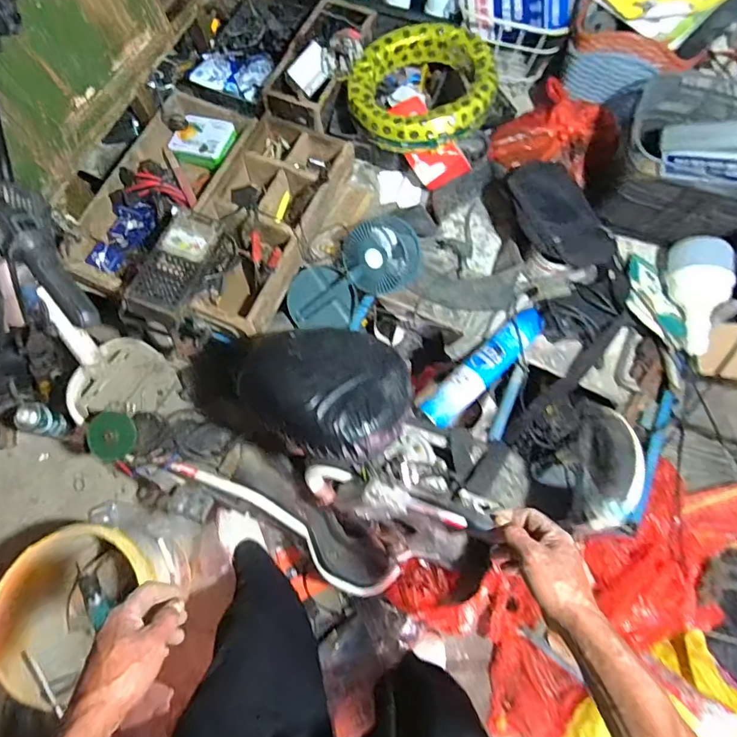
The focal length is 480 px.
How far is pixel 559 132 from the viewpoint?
112.7 centimetres

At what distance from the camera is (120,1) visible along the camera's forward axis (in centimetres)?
90.7

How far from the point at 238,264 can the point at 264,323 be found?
0.177 meters

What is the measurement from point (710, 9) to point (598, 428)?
861mm

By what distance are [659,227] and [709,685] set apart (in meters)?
1.009

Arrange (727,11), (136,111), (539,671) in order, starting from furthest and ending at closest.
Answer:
(539,671) → (136,111) → (727,11)

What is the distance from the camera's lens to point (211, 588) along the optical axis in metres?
1.309

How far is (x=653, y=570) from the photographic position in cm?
124.4

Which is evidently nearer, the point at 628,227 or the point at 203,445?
the point at 203,445

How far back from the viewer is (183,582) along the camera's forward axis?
1268 mm

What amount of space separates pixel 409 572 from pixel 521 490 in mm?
421

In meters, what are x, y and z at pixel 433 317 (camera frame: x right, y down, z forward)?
(0.143, -0.121, 1.108)

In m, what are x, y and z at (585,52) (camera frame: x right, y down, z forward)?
(0.476, -0.704, 1.059)

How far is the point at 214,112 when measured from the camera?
1164mm

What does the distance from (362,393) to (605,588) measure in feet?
2.928

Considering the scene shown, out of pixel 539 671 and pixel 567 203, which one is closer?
pixel 567 203

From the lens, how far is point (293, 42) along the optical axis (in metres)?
1.186

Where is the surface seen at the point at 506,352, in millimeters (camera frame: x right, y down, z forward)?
(278, -39, 1028)

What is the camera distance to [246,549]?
1.174m

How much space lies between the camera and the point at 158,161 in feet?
3.774

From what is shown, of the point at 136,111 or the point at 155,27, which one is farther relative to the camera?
the point at 136,111

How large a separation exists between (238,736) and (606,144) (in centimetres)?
135.1

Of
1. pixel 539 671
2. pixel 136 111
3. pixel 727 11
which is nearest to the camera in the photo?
pixel 727 11
